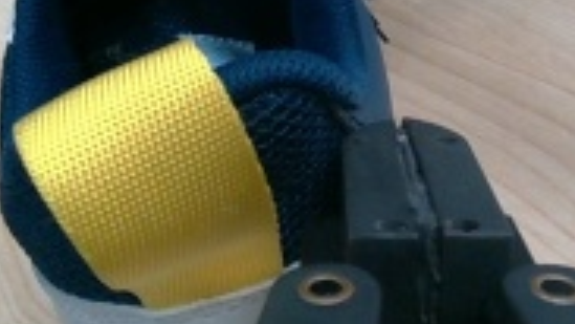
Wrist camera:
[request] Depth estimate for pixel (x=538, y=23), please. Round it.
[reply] 23 centimeters
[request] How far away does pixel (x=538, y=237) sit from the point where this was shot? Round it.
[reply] 18 centimeters
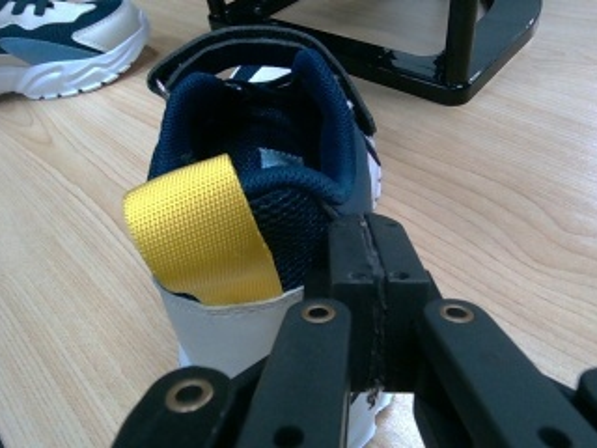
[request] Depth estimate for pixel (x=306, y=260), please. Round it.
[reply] 10 centimeters
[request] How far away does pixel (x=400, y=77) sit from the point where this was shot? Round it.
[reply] 28 centimeters
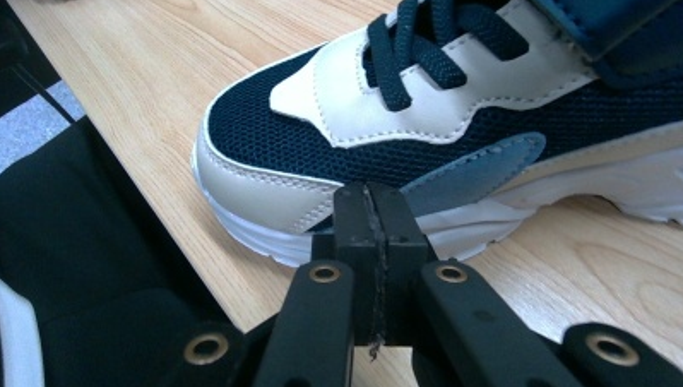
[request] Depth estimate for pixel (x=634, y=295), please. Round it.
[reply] 12 centimeters
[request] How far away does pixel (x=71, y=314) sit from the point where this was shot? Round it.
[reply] 22 centimeters
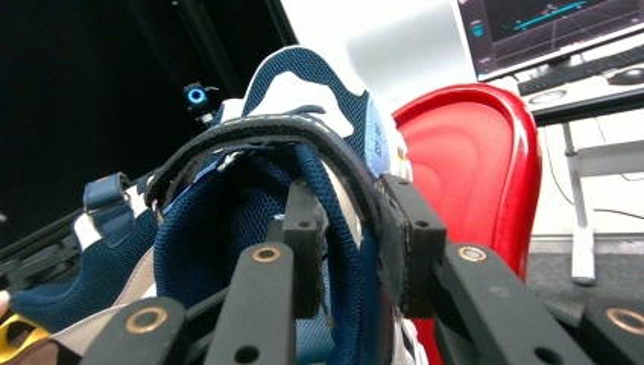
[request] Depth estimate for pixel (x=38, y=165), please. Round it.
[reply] 92 centimeters
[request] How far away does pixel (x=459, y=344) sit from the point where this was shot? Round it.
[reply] 7 centimeters
